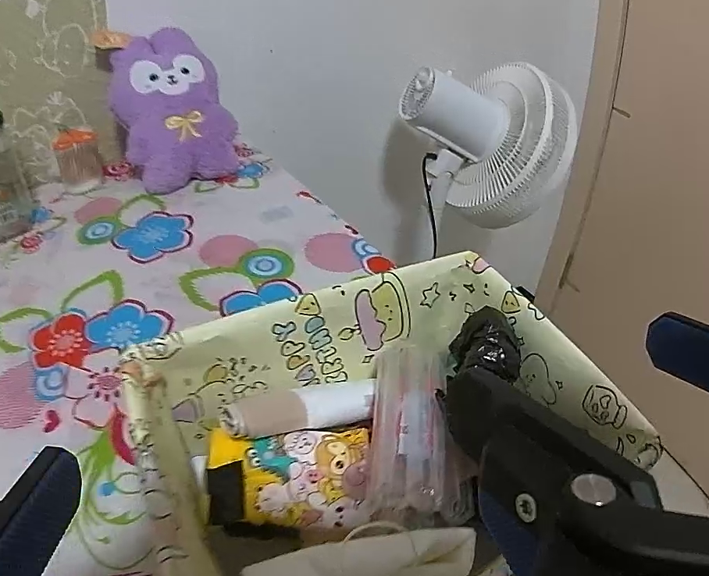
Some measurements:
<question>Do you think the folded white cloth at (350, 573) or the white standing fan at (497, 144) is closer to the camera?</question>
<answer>Pretty sure it's the folded white cloth.</answer>
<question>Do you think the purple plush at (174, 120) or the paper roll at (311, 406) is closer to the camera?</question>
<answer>Pretty sure it's the paper roll.</answer>
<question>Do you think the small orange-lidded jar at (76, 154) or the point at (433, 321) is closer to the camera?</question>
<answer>Pretty sure it's the point at (433, 321).</answer>
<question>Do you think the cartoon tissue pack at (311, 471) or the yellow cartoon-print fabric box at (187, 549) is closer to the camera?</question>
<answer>Pretty sure it's the yellow cartoon-print fabric box.</answer>
